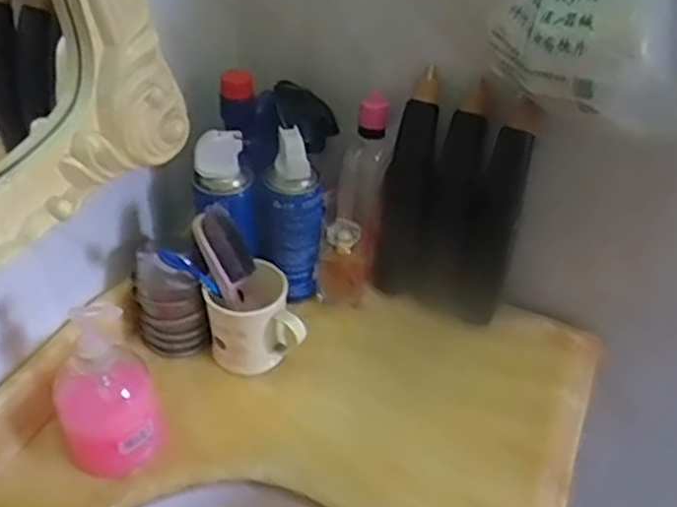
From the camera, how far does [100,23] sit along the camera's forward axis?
0.55m

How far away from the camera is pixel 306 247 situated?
0.77m

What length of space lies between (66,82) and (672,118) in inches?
19.56

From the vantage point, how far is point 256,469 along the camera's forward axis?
657 mm

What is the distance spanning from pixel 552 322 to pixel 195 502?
43.7 cm

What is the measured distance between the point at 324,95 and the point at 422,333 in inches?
11.16

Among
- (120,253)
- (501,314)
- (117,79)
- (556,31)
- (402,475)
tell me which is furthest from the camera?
(501,314)

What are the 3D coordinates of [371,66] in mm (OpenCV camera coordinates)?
(33, -191, 711)

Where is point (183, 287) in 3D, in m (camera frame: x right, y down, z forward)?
(-0.156, 0.035, 0.706)

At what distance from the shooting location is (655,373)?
78.5 cm

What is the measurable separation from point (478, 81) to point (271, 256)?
287mm

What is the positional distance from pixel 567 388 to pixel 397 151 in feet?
1.02

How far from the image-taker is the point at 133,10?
0.57 m

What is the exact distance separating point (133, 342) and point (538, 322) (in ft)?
1.49

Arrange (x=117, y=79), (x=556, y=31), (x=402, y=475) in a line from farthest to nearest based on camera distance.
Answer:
1. (x=402, y=475)
2. (x=117, y=79)
3. (x=556, y=31)

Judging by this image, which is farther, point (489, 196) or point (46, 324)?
point (489, 196)

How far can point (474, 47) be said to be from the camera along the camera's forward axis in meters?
0.65

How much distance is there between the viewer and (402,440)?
0.68 meters

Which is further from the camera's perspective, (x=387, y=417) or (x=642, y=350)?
(x=642, y=350)

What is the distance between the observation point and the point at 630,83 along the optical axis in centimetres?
52.7

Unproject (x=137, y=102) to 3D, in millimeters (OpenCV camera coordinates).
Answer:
(-175, -131, 610)

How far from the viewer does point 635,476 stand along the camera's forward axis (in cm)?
85.6
